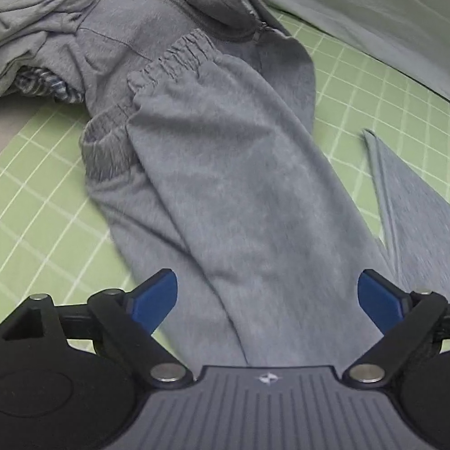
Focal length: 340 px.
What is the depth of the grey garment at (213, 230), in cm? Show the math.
Physical size ≈ 18.6 cm
Opposite edges: (140, 273), (329, 164)
Size in pixels = √((329 − 140)² + (273 − 164)²) = 218 px
Distance from the camera = focal length × physical size / size in pixels = 340 × 18.6 / 218 = 29.0 cm
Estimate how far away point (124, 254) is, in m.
0.262
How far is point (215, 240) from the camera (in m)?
0.272
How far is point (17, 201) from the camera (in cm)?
27.1
